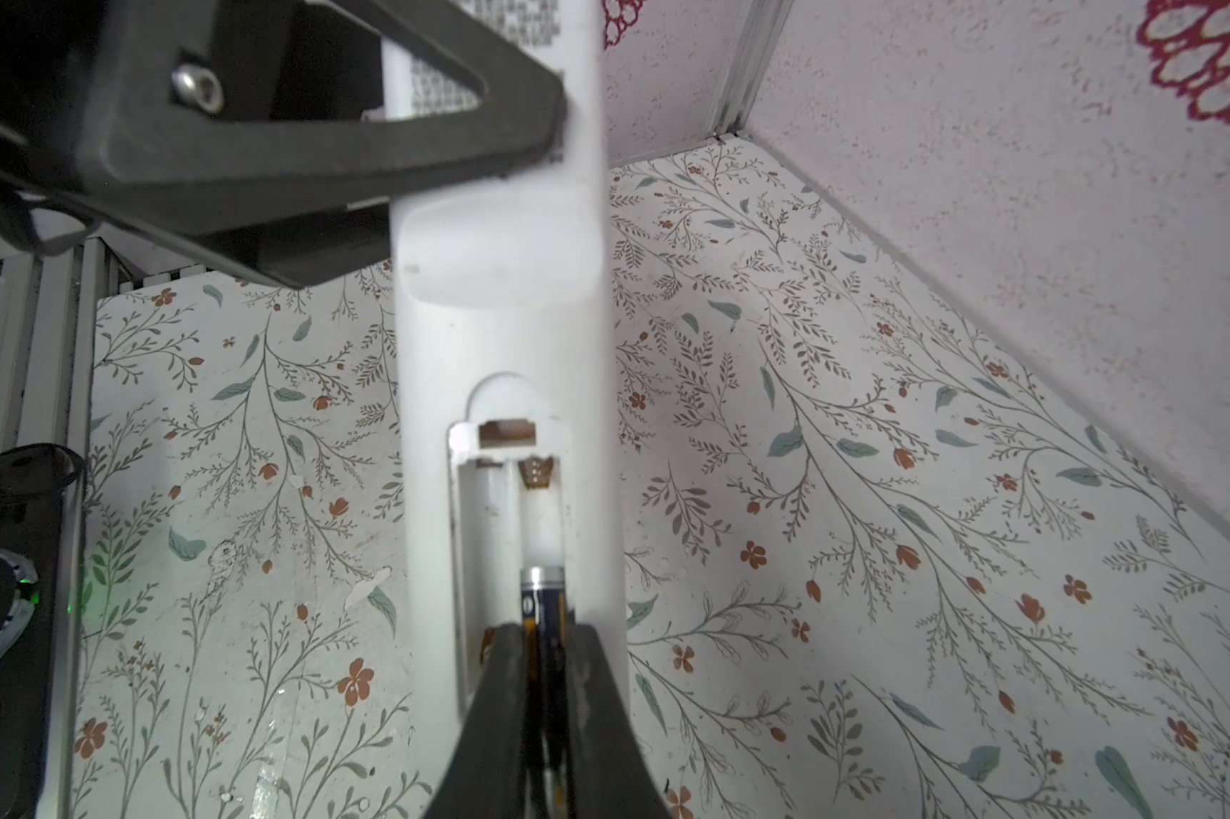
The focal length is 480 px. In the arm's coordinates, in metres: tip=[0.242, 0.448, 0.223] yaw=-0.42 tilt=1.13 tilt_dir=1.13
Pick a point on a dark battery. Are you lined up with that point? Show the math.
Dark battery: pixel (541, 593)
Where the gripper would land, going straight down: (530, 734)
Gap right in the image ≈ -0.001 m
Gap up in the image ≈ 0.009 m
Image right, in the arm's axes = (cos(yaw), sin(yaw)) = (cos(-0.42), sin(-0.42)) = (0.913, -0.408)
Image up, in the arm's axes = (-sin(yaw), cos(yaw)) = (0.408, 0.913)
Move = gap right × image right + gap up × image up = -0.001 × (0.913, -0.408) + 0.009 × (0.408, 0.913) = (0.003, 0.009) m
Target = tip + move = (0.242, 0.448) + (0.003, 0.009) = (0.245, 0.457) m
Distance to move = √(0.003² + 0.009²) = 0.009 m
Lined up (within 0.02 m)? 0.009 < 0.02, so yes
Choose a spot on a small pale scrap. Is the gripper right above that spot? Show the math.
Small pale scrap: pixel (363, 590)
Where the gripper would land, going straight down: (530, 734)
Gap right in the image ≈ -0.101 m
Gap up in the image ≈ 0.068 m
Image right, in the arm's axes = (cos(yaw), sin(yaw)) = (cos(-0.42), sin(-0.42)) = (0.913, -0.408)
Image up, in the arm's axes = (-sin(yaw), cos(yaw)) = (0.408, 0.913)
Move = gap right × image right + gap up × image up = -0.101 × (0.913, -0.408) + 0.068 × (0.408, 0.913) = (-0.064, 0.103) m
Target = tip + move = (0.242, 0.448) + (-0.064, 0.103) = (0.178, 0.551) m
Distance to move = √((-0.064)² + 0.103²) = 0.121 m
Lined up (within 0.02 m)? 0.121 ≥ 0.02, so no
